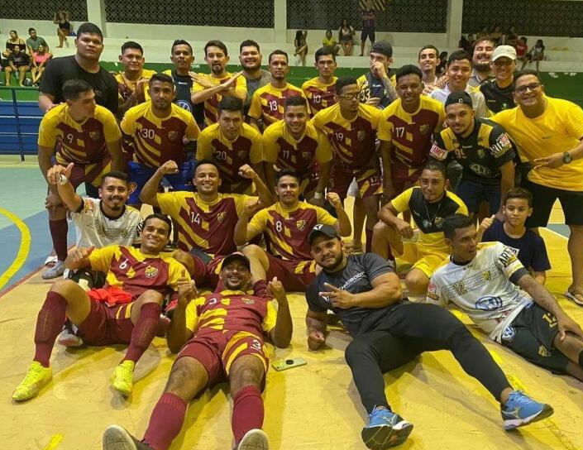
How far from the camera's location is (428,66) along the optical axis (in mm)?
5878

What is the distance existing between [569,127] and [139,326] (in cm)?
388

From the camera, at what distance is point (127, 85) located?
6.10 metres

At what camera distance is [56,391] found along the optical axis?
10.4ft

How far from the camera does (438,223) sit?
14.4 ft

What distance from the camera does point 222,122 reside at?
488cm

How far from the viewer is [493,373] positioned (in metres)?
2.71

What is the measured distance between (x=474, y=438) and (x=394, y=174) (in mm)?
3164

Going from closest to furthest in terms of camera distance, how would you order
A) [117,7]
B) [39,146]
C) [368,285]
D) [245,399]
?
[245,399] → [368,285] → [39,146] → [117,7]

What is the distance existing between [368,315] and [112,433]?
1.75 m

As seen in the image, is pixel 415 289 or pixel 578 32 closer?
pixel 415 289

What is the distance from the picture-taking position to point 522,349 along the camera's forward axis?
11.0 ft

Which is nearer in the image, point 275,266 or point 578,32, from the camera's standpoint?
point 275,266

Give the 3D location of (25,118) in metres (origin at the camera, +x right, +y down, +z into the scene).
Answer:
(-7.59, -3.03, 14.19)

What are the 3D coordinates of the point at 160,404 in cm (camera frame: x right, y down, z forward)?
(-69, 95, 258)

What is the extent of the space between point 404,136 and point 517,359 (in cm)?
248

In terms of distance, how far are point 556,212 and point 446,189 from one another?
14.3ft

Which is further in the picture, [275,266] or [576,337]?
[275,266]

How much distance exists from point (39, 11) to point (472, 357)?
68.5 feet

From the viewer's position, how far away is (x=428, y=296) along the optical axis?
3.72 metres

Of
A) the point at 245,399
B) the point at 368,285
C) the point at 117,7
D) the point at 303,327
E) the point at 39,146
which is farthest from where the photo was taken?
the point at 117,7

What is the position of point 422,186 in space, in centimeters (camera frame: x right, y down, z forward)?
(117, -34, 435)

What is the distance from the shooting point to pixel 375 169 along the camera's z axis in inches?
217
